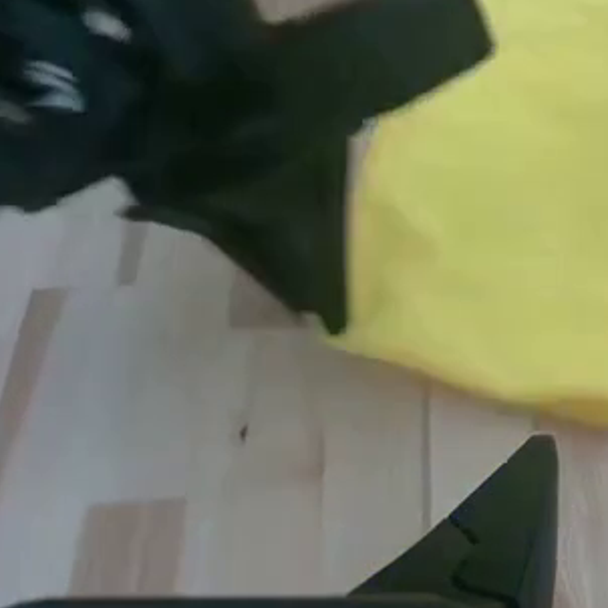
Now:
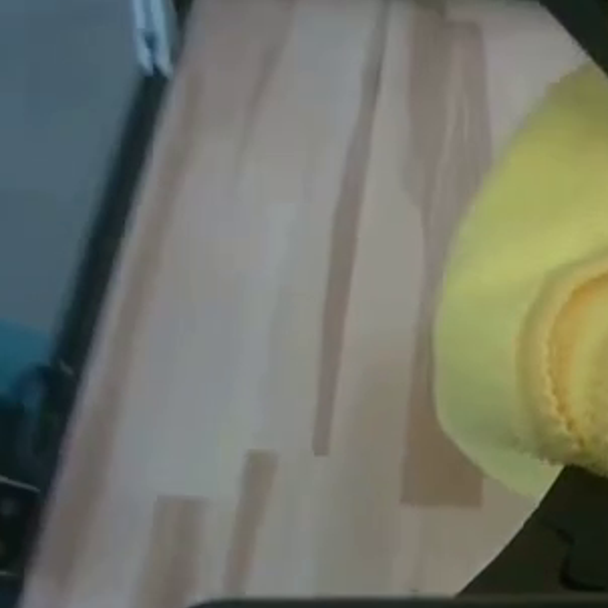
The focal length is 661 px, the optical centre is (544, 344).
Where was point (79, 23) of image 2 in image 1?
out of view
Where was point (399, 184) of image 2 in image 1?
hidden
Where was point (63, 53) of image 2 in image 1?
out of view
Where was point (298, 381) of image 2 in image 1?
[109, 210]
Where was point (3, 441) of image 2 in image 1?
out of view
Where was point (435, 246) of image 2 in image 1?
hidden
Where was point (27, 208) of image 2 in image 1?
out of view
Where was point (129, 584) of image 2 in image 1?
out of view
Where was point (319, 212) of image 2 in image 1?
hidden
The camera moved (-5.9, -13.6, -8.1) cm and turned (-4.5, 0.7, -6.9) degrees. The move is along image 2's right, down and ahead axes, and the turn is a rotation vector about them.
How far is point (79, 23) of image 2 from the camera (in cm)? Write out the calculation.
In image 1: out of view, so can't triangulate
Estimated depth ≈ 46.6 cm
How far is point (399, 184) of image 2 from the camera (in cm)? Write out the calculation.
In image 1: hidden, so can't triangulate
Estimated depth ≈ 44.8 cm
